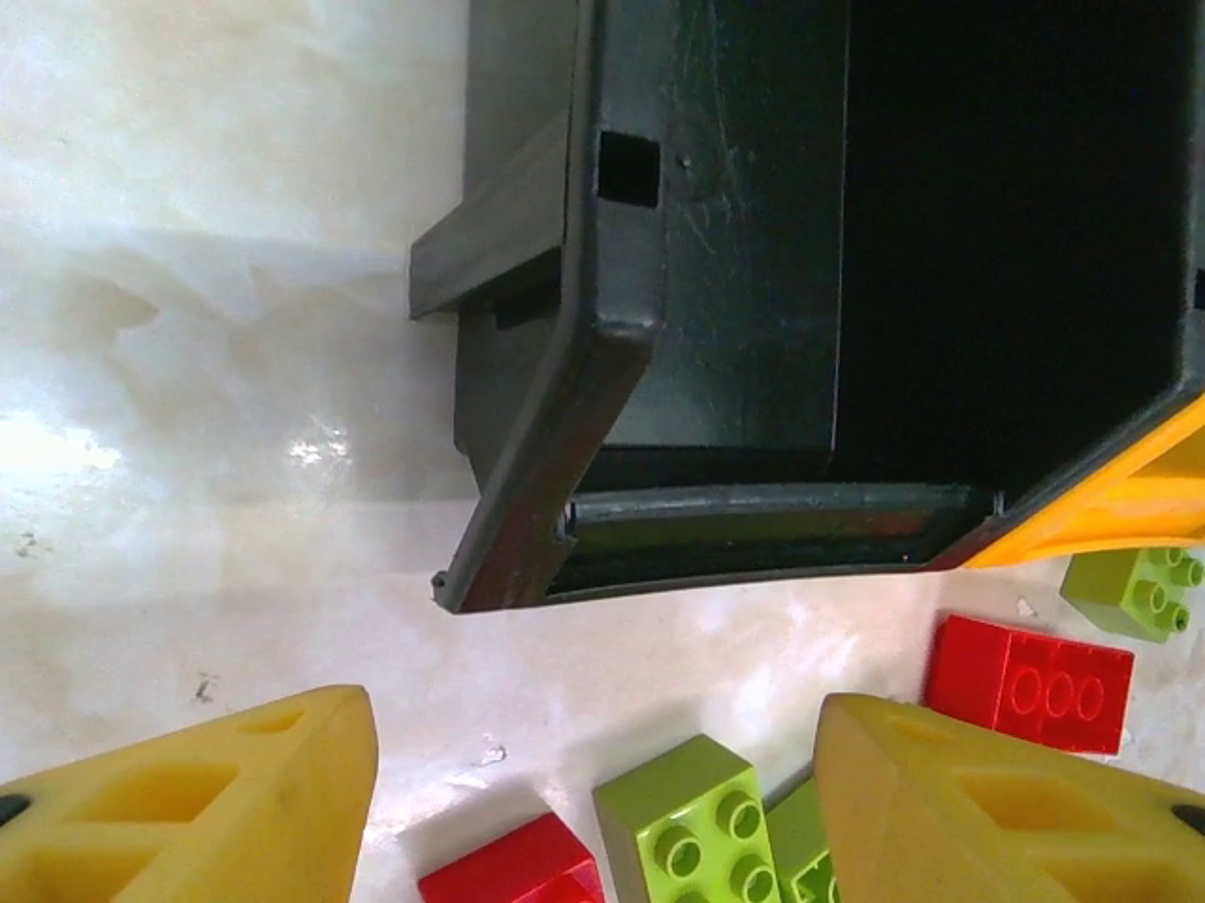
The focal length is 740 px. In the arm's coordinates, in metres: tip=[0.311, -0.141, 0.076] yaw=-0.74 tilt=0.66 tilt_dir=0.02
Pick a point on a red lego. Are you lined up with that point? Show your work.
Red lego: pixel (518, 870)
Where the gripper would land if it went straight down: (443, 625)
Offset right in the image ≈ 0.011 m
Offset up in the image ≈ -0.048 m
Image right, in the arm's axes = (cos(yaw), sin(yaw)) = (cos(-0.74), sin(-0.74)) = (0.738, -0.674)
Image up, in the arm's axes = (-sin(yaw), cos(yaw)) = (0.674, 0.738)
Move = offset right × image right + offset up × image up = 0.011 × (0.738, -0.674) + (-0.048) × (0.674, 0.738) = (-0.024, -0.043) m
Target = tip + move = (0.311, -0.141) + (-0.024, -0.043) = (0.287, -0.184) m
Length of the move = √((-0.024)² + (-0.043)²) = 0.049 m
Lined up (within 0.02 m)? 0.049 ≥ 0.02, so no
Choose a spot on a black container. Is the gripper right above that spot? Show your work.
Black container: pixel (754, 281)
Where the gripper would land if it went straight down: (443, 625)
Offset right in the image ≈ 0.073 m
Offset up in the image ≈ 0.075 m
Image right, in the arm's axes = (cos(yaw), sin(yaw)) = (cos(-0.74), sin(-0.74)) = (0.738, -0.674)
Image up, in the arm's axes = (-sin(yaw), cos(yaw)) = (0.674, 0.738)
Move = offset right × image right + offset up × image up = 0.073 × (0.738, -0.674) + 0.075 × (0.674, 0.738) = (0.104, 0.006) m
Target = tip + move = (0.311, -0.141) + (0.104, 0.006) = (0.415, -0.135) m
Length of the move = √(0.104² + 0.006²) = 0.104 m
Lined up (within 0.02 m)? 0.104 ≥ 0.02, so no
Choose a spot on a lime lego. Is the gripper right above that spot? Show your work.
Lime lego: pixel (688, 821)
Where the gripper would land if it went straight down: (443, 625)
Offset right in the image ≈ 0.046 m
Offset up in the image ≈ -0.043 m
Image right, in the arm's axes = (cos(yaw), sin(yaw)) = (cos(-0.74), sin(-0.74)) = (0.738, -0.674)
Image up, in the arm's axes = (-sin(yaw), cos(yaw)) = (0.674, 0.738)
Move = offset right × image right + offset up × image up = 0.046 × (0.738, -0.674) + (-0.043) × (0.674, 0.738) = (0.005, -0.063) m
Target = tip + move = (0.311, -0.141) + (0.005, -0.063) = (0.316, -0.204) m
Length of the move = √(0.005² + (-0.063)²) = 0.063 m
Lined up (within 0.02 m)? 0.063 ≥ 0.02, so no
